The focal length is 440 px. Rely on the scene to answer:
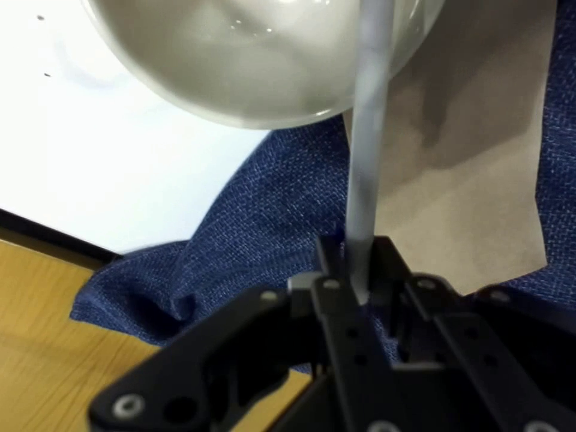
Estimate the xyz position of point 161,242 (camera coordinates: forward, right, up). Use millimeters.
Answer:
(327, -95, -20)

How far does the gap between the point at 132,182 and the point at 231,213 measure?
0.069 metres

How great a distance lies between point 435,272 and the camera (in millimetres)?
282

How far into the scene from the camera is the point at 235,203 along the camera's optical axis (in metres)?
0.282

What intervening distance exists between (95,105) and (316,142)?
0.128 m

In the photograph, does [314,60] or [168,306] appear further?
[168,306]

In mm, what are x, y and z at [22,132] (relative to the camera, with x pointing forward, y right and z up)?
(255, -157, 50)

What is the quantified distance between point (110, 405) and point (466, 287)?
9.83 inches

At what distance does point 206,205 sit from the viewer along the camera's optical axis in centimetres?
30.3

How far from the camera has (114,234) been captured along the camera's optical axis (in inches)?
12.63

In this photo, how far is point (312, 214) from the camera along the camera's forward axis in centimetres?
28.1

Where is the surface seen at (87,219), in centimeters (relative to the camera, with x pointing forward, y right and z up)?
(30.9, -14.3, -0.3)

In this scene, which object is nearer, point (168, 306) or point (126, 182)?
point (126, 182)

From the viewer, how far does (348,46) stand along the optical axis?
0.632 feet

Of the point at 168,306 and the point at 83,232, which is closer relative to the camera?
the point at 83,232

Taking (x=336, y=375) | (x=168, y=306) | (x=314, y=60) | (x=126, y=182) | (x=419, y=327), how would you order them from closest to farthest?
(x=336, y=375), (x=419, y=327), (x=314, y=60), (x=126, y=182), (x=168, y=306)

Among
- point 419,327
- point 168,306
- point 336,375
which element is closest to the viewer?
point 336,375

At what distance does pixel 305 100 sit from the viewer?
7.48 inches

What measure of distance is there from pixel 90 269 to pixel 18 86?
0.502 feet

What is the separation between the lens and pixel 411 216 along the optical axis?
10.41 inches

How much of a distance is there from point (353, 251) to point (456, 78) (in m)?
0.122

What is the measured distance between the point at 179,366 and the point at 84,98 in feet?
0.658

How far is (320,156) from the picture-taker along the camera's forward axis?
0.860 ft
